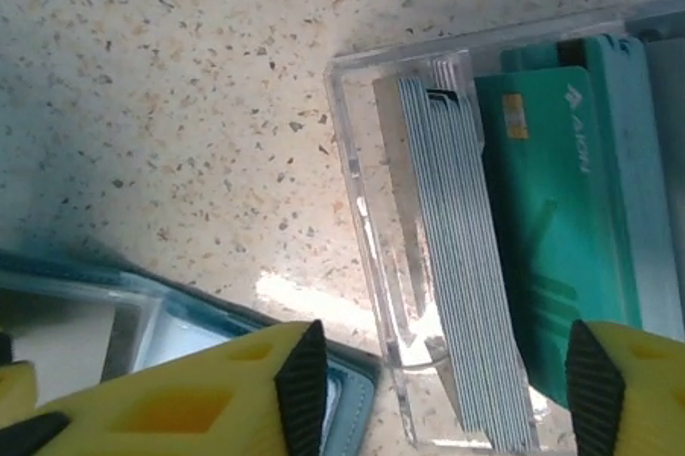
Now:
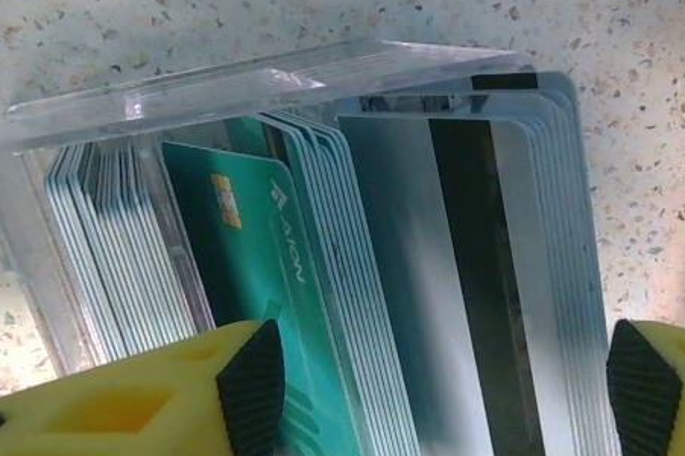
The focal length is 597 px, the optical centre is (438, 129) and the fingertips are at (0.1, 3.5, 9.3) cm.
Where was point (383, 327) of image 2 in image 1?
[660, 207]
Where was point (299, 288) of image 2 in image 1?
[583, 178]
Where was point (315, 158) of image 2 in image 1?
[615, 58]
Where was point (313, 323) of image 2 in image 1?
[592, 209]
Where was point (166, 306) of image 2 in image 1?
[474, 190]
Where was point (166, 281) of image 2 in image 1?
[476, 169]
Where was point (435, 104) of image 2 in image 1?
out of view
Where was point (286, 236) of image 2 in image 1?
[576, 132]
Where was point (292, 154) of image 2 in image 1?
[593, 57]
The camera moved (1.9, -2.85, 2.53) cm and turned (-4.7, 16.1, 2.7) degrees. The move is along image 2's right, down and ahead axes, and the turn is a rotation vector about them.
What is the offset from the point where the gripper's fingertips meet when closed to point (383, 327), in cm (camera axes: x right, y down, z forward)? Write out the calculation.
In image 1: (660, 207)
Lens distortion: small
Without the rotation = (660, 207) rotated by (4.7, -16.1, -2.7) degrees = (484, 148)
Shift in y = 148 - 327 = -179 px
Pixels from centre = 148 - 129 = 19 px
Depth = (focal length * move down - pixels from centre * move ahead) / shift = (597 * (-2.85) - 19 * 2.53) / (-179) = (-1701.45 - 48.07) / (-179) = -1749.52 / (-179) = 9.8 cm
Right of the camera = (x - centre x) * depth / focal length = (383 - 438) * 9.8 / 597 = -0.9 cm
Down from the camera = (y - centre y) * depth / focal length = (327 - 129) * 9.8 / 597 = 3.3 cm
From the fingertips = (right, down, depth) - fingertips = (-0.9, 3.3, 9.8) - (0.1, 3.5, 9.3) = (-1.0, -0.2, 0.5) cm
Between the fingers? maybe
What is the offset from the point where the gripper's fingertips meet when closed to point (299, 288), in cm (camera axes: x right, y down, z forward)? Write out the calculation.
In image 1: (583, 178)
Lens distortion: small
Without the rotation = (583, 178) rotated by (4.7, -16.1, -2.7) degrees = (413, 125)
Shift in y = 125 - 288 = -163 px
Pixels from centre = 125 - 129 = -4 px
Depth = (focal length * move down - pixels from centre * move ahead) / shift = (597 * (-2.85) - (-4) * 2.53) / (-163) = (-1701.45 - (-10.12)) / (-163) = -1691.33 / (-163) = 10.4 cm
Right of the camera = (x - centre x) * depth / focal length = (299 - 438) * 10.4 / 597 = -2.4 cm
Down from the camera = (y - centre y) * depth / focal length = (288 - 129) * 10.4 / 597 = 2.8 cm
From the fingertips = (right, down, depth) - fingertips = (-2.4, 2.8, 10.4) - (0.1, 3.5, 9.3) = (-2.5, -0.7, 1.1) cm
Between the fingers? maybe
